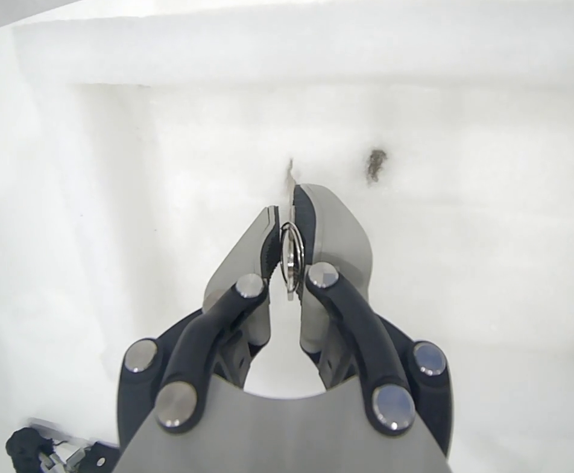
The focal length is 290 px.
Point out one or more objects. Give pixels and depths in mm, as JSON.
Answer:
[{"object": "silver key", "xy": [289, 256], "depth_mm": 112}]

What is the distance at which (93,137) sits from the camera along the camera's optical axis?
6.16 inches

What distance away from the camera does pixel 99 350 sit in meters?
0.230

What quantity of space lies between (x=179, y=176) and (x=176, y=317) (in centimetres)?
10.0

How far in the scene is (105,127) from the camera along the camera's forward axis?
153 millimetres

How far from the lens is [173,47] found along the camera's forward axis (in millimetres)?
127

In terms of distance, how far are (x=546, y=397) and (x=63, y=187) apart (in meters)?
0.323

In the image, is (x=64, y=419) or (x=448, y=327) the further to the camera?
(x=64, y=419)

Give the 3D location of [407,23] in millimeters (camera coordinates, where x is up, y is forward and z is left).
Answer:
(85, 103, -48)

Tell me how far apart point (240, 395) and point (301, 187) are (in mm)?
78

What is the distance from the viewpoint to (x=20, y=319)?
23.7 centimetres

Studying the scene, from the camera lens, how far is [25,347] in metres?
0.251

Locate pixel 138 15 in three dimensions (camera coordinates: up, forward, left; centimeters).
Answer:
(10.5, 12.5, 7.1)

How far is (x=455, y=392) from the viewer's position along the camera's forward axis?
17.7 cm

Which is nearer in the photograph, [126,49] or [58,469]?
[126,49]

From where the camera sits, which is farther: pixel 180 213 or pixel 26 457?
pixel 26 457

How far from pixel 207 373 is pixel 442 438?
0.052 meters

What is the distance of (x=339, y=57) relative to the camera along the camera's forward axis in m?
0.112
